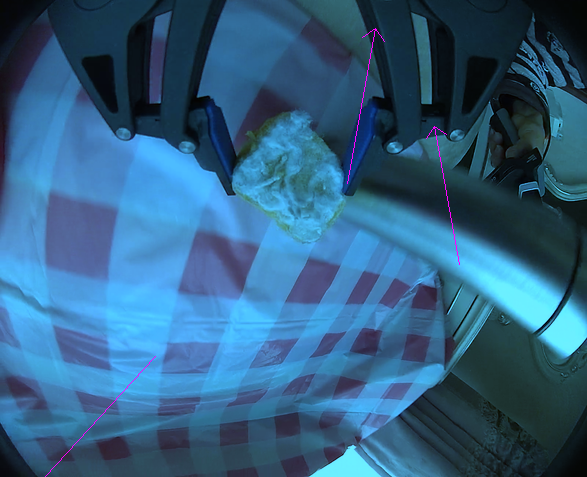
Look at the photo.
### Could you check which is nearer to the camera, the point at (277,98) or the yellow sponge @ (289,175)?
the yellow sponge @ (289,175)

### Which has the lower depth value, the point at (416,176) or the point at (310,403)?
the point at (416,176)

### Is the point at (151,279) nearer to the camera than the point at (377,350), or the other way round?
the point at (151,279)

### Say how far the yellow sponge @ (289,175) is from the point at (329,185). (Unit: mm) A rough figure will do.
21 mm

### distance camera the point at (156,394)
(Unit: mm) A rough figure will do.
183 mm

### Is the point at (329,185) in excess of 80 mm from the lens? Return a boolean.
true

